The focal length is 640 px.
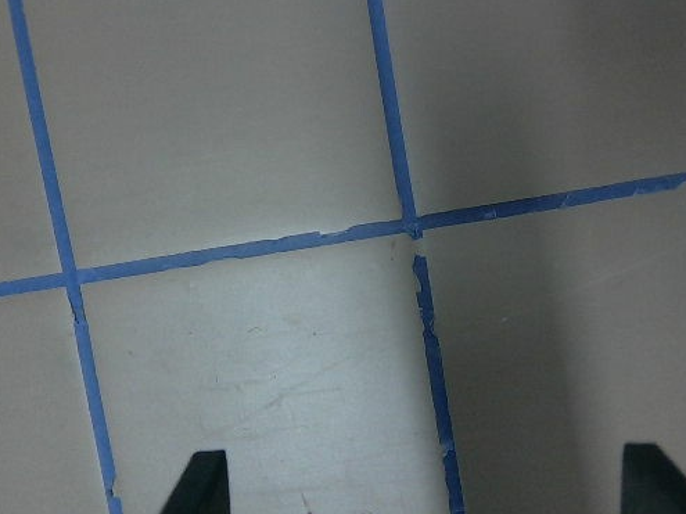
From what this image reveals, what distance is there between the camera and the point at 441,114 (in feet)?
1.389

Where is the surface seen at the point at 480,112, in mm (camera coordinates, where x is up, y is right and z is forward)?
(96, 91, 421)

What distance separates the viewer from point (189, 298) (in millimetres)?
453

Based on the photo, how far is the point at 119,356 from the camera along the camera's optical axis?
0.463 meters

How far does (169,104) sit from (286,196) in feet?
0.329

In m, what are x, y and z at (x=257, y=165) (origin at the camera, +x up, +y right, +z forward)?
(0.062, -0.058, 0.438)

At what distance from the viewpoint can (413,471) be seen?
0.455 metres

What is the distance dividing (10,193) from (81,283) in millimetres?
79

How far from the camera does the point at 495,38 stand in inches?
16.32

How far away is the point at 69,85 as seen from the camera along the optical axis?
44.2cm

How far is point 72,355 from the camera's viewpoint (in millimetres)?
465

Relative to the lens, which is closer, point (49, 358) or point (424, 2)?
point (424, 2)

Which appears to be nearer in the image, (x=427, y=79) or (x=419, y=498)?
(x=427, y=79)

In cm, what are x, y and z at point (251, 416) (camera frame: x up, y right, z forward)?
(-11.2, -6.4, 46.0)

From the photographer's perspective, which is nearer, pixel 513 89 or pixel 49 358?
pixel 513 89

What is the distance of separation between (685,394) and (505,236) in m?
0.164

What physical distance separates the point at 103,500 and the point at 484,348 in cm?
29.3

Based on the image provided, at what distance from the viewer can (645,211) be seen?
42.0 centimetres

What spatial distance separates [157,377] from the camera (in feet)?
1.517

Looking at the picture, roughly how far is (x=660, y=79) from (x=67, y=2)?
0.399 meters

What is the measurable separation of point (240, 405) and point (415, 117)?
9.20 inches
